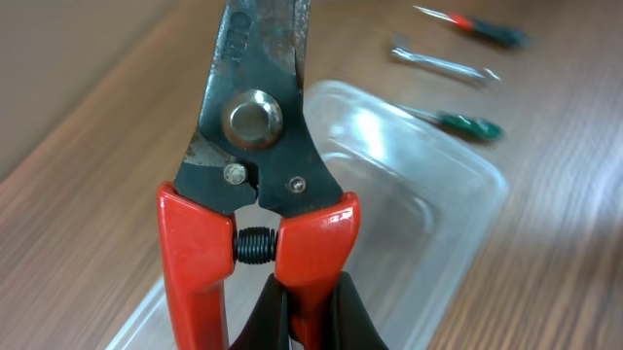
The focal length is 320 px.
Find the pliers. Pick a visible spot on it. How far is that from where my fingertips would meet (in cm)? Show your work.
Where the fingertips would meet: at (309, 287), depth ≈ 9.5 cm
Pliers: at (251, 161), depth ≈ 7.9 cm
Ahead = object depth − fingertip depth = 7.9 − 9.5 = -1.6 cm
Right of the fingertips ≈ -1.4 cm
Down from the fingertips ≈ -3.7 cm
Straight-line distance = √(ahead² + right² + down²) = √((-1.6)² + (-1.4)² + (-3.7)²) = 4.3 cm
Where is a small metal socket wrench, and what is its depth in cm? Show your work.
Position in the image: (479, 76)
Edge pixels: (394, 45), (489, 82)
Apparent size = √((489 − 394)² + (82 − 45)²) = 102 px
Real size ≈ 13.0 cm
Depth = focal length × real size ÷ apparent size = 320 × 13.0 ÷ 102 = 40.8 cm
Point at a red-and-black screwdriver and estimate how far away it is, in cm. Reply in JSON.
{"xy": [511, 38], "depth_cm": 41.4}
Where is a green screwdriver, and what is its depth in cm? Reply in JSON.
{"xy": [479, 127], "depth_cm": 36.6}
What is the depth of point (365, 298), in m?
0.32
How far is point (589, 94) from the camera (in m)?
0.38
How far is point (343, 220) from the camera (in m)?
0.08
